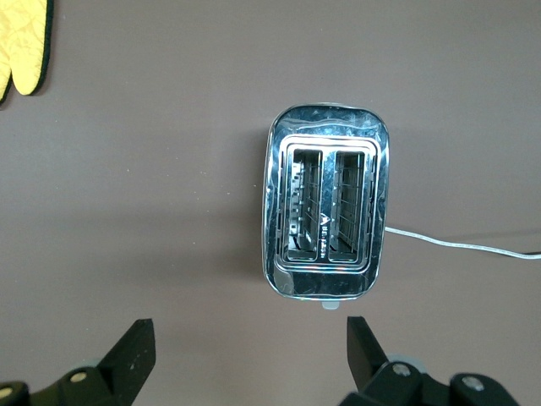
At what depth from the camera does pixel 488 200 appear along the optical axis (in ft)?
1.947

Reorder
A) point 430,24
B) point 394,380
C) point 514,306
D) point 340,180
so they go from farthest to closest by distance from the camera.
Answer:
point 514,306 → point 430,24 → point 340,180 → point 394,380

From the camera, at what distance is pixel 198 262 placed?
59.7 cm

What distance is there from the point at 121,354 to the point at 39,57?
0.617 metres

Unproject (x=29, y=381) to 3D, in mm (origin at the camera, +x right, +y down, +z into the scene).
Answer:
(-459, 333, 613)

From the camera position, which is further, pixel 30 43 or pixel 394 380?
pixel 30 43

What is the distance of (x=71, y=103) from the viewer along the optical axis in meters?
0.562

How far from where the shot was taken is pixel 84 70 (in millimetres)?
557

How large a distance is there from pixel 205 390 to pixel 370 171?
1.698ft

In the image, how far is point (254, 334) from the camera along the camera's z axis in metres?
0.613

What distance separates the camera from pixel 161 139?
572 mm

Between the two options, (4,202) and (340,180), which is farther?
(4,202)

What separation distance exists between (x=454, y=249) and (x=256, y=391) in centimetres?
46.0

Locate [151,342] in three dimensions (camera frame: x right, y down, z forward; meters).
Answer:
(-0.056, 0.064, 0.151)

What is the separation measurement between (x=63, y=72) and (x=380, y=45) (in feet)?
1.799

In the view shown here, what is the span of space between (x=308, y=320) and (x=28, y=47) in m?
0.675

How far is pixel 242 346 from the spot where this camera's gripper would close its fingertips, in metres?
0.500

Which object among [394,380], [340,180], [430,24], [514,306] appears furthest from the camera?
[514,306]

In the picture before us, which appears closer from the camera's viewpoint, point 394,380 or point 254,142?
point 394,380

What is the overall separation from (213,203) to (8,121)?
38.1 cm

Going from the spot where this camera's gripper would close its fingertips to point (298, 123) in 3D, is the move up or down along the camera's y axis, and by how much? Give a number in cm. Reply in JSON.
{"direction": "up", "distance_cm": 15.7}

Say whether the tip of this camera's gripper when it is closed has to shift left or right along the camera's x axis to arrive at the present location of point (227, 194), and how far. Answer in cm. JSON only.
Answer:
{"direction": "left", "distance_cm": 6.9}

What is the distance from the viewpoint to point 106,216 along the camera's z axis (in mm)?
584

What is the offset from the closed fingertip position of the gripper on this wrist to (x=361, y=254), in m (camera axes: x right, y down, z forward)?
(0.125, 0.004, 0.256)

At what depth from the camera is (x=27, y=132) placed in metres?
0.565

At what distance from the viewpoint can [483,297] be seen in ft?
2.011

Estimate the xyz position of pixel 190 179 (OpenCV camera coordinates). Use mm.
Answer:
(-145, -44, 580)
